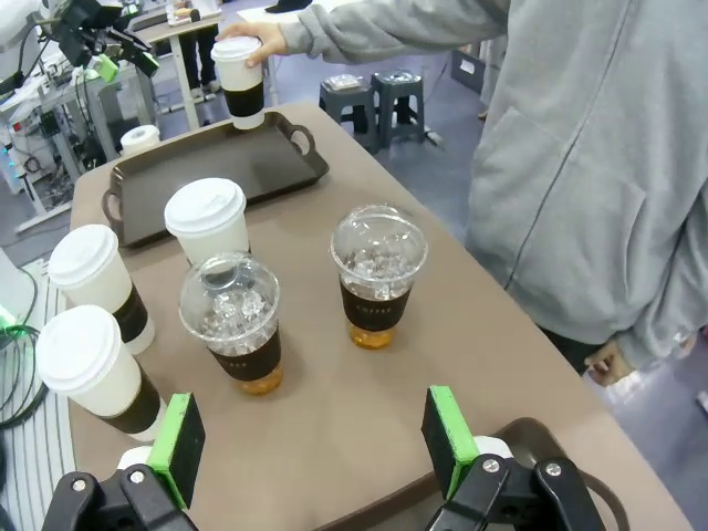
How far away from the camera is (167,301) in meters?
0.52

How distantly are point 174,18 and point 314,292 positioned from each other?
2206 millimetres

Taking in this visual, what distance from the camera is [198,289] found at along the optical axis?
0.31m

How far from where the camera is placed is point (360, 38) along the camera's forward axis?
563 millimetres

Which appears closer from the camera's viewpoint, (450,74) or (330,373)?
(330,373)

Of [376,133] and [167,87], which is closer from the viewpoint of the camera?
[376,133]

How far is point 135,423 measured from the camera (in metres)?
0.34

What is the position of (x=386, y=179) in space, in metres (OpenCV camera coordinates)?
(0.056, -0.166, 0.691)

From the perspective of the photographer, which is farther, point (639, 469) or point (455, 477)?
point (639, 469)

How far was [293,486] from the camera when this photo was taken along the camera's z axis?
0.36m

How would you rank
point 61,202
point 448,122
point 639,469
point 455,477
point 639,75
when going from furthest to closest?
point 448,122, point 61,202, point 639,469, point 639,75, point 455,477

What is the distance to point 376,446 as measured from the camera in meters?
0.39

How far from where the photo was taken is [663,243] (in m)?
0.39

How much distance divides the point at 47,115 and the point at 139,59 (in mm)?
2014

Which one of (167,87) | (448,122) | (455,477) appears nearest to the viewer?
(455,477)

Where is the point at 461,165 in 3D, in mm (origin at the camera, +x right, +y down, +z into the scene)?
(653, -664, 2324)

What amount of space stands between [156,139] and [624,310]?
210.8 centimetres

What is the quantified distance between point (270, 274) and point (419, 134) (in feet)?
7.86

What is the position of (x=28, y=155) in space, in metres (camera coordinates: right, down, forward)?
(-2.404, -0.875, 2.144)

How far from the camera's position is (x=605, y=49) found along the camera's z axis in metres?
0.32

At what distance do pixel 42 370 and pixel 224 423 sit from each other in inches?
8.17

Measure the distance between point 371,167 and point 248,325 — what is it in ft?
1.59

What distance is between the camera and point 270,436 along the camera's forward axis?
39.7 cm
